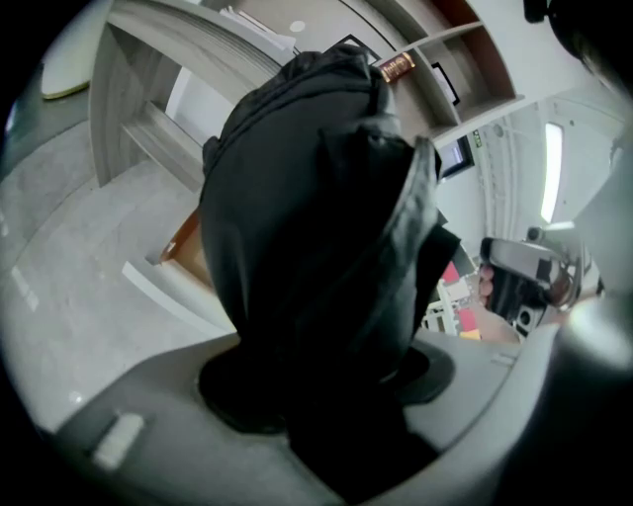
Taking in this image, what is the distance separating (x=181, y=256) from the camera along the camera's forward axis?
13.1cm

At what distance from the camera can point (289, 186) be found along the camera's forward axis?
0.261 ft

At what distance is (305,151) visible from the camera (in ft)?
0.262

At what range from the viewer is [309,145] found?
0.263 feet

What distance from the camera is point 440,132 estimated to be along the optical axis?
31.9 cm

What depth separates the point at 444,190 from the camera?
271.0cm

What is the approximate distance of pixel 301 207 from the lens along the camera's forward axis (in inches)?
3.10

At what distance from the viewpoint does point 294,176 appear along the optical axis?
7.9 cm
